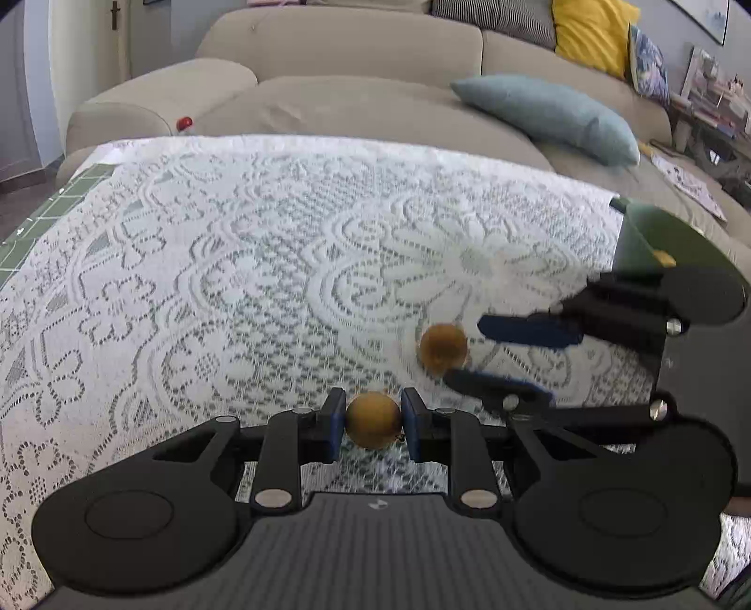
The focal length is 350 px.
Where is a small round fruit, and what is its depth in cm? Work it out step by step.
Location: (374, 421)
Edges: (373, 391), (373, 449)
Apparent size = 449 − 391 = 58 px
Physical size ≈ 2.3 cm
Distance from the camera = focal length × physical size ÷ apparent size = 350 × 2.3 ÷ 58 = 13.9 cm
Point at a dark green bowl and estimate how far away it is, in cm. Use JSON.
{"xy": [657, 235], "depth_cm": 26.0}
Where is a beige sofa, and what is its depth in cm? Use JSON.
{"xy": [352, 61], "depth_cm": 91.8}
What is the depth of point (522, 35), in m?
0.884
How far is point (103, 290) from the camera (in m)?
0.206
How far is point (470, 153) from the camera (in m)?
0.493
